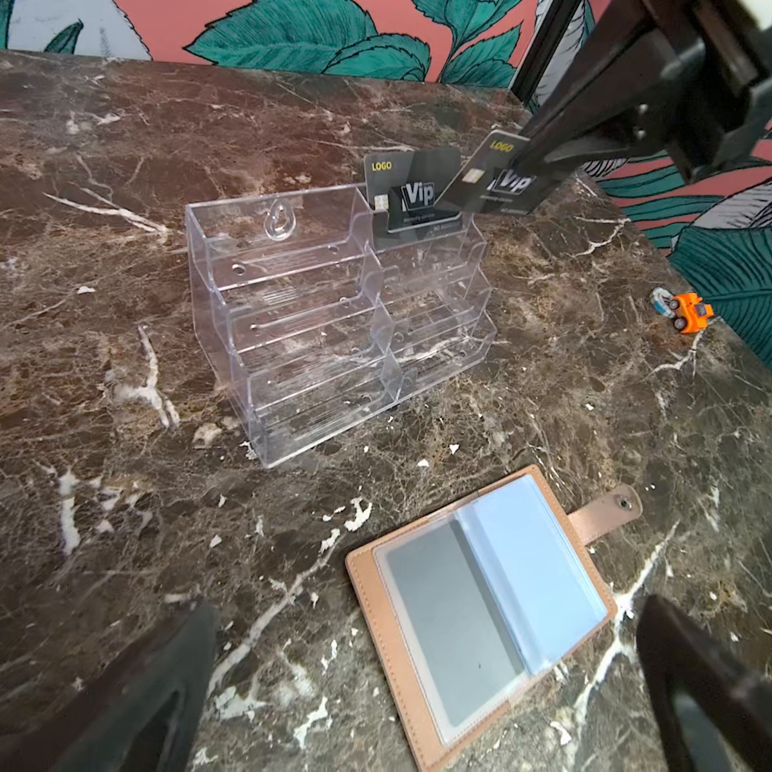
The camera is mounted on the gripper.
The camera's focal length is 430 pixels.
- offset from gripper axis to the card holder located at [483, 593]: right: 3.6 centimeters; down: 13.8 centimeters
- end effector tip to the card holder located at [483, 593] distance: 18.2 centimeters
